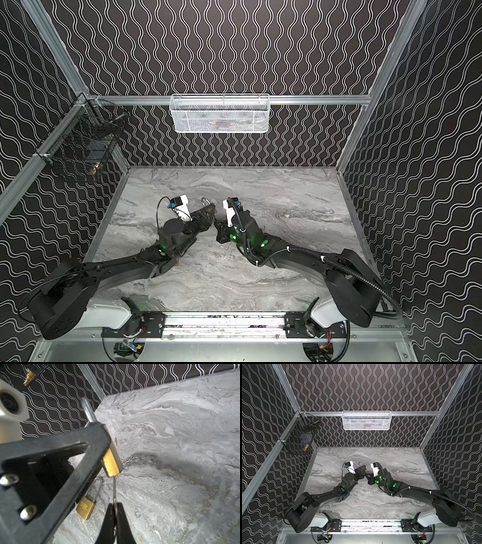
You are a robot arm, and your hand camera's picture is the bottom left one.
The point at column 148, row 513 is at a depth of 23 cm.
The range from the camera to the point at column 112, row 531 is 7 cm.
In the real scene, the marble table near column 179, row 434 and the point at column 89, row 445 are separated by 29 cm, point to point.
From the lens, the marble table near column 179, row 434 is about 29 cm away.
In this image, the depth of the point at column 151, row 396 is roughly 43 cm.
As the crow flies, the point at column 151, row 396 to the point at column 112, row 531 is 47 cm.
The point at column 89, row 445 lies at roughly 7 cm from the camera.
